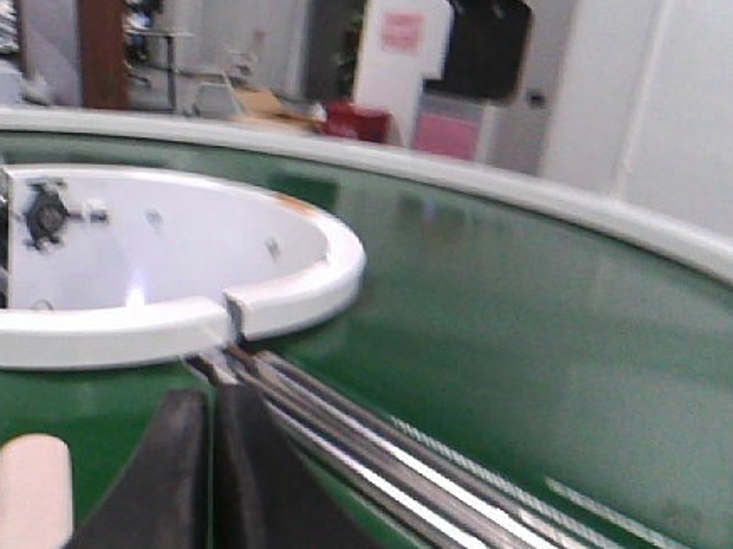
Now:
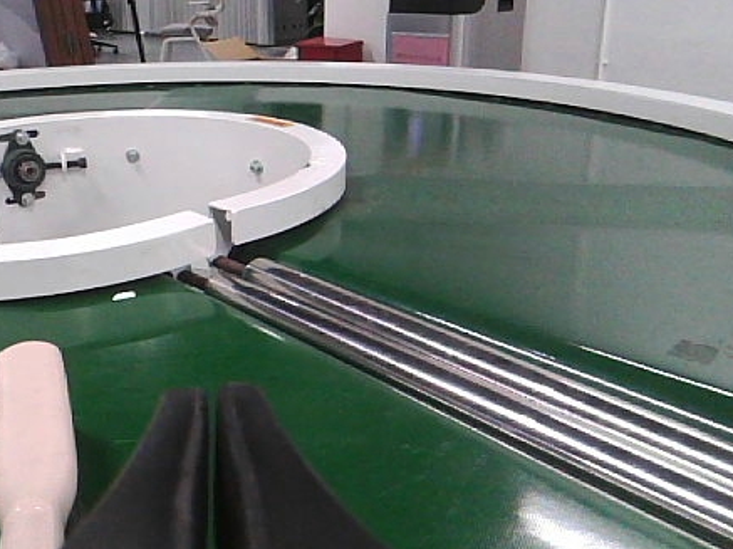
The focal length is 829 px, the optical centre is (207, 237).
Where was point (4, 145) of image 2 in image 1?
[32, 193]
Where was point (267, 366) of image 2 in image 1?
hidden
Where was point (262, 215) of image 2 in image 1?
[274, 308]
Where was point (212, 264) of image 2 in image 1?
[219, 351]
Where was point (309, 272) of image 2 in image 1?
[313, 374]
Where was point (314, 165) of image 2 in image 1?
[330, 259]
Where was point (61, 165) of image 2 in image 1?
[82, 215]
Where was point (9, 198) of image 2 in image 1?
[27, 240]
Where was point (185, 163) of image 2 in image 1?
[205, 232]
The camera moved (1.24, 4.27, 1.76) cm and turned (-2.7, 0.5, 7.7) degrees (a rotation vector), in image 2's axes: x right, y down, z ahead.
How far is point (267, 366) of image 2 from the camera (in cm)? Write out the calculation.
In image 1: hidden, so can't triangulate
Estimated depth ≈ 53.4 cm
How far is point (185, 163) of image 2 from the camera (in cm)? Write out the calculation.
In image 1: (205, 232)
Lens distortion: small
With the camera's turn undone = (205, 232) rotated by (2.7, -0.5, -7.7) degrees = (195, 194)
Disparity in y = 194 - 163 = 31 px
Pixels from centre = 194 - 237 = -43 px
Depth = (focal length · move down - pixels from centre · move ahead) / disparity = (829 · 4.27 - (-43) · 1.76) / 31 = (3539.83 - (-75.68)) / 31 = 3615.51 / 31 = 116.6 cm
